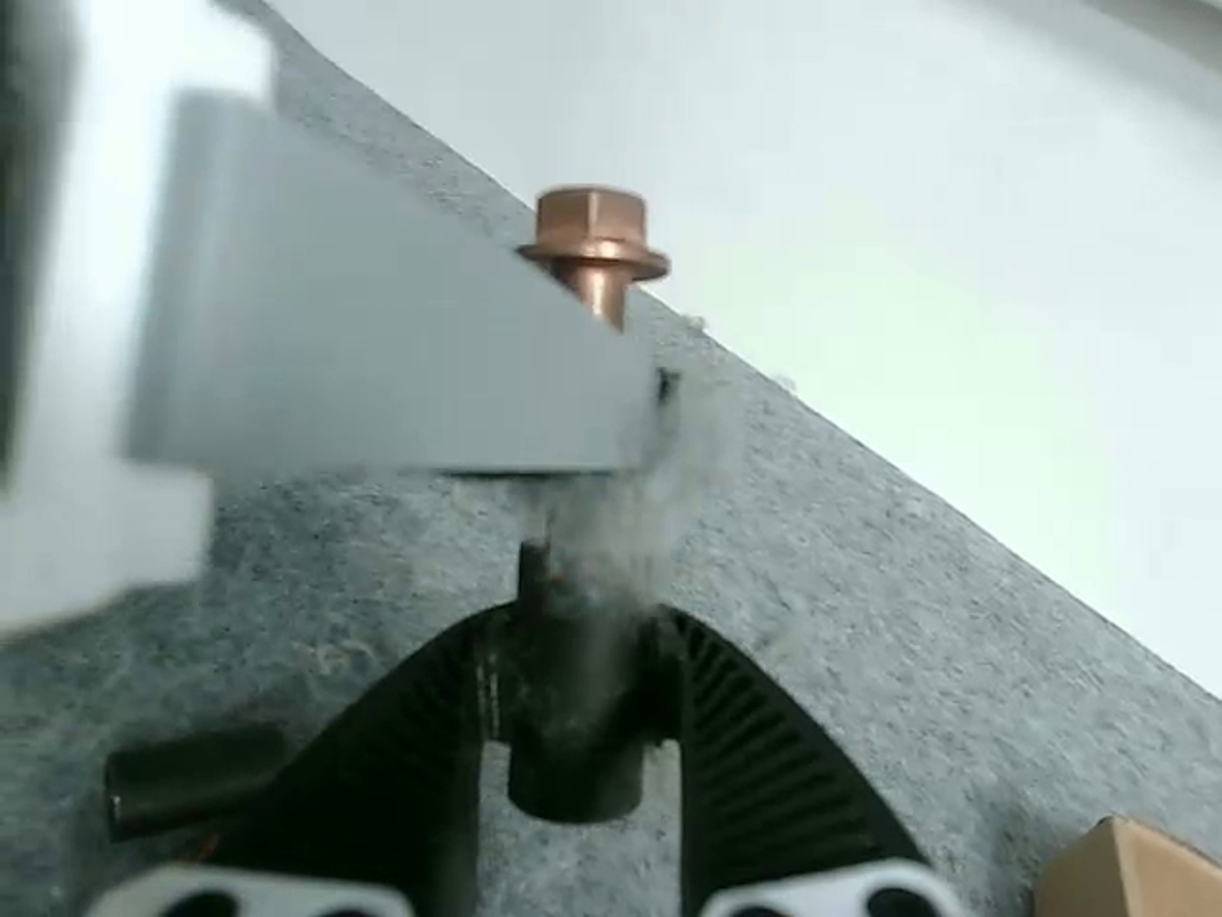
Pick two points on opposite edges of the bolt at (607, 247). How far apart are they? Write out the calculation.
Real size: about 1.7 cm
Endpoints: (542, 195), (648, 280)
Size in the image = sqrt((648 - 542)^2 + (280 - 195)^2) = 136 px
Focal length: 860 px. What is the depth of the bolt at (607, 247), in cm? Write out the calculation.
Distance = focal length * real size / size in the image = 860 * 1.7 / 136 = 10.8 cm
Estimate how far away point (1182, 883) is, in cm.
25.2
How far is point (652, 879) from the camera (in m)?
0.217
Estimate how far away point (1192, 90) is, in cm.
34.8
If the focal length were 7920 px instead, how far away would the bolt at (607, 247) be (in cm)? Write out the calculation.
Distance = focal length * real size / size in the image = 7920 * 1.7 / 136 = 99.0 cm
